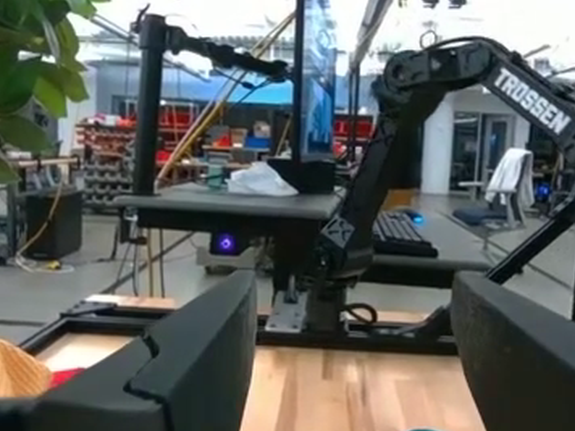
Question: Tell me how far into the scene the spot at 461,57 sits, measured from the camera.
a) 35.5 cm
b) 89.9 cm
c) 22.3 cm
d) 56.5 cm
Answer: d

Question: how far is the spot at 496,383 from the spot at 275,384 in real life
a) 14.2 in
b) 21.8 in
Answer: b

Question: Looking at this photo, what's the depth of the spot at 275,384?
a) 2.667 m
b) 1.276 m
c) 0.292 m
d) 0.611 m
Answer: d

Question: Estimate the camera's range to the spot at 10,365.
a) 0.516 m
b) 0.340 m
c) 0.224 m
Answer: b

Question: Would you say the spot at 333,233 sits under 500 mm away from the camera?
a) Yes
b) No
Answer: b

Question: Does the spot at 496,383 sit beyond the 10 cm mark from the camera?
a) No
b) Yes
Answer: a

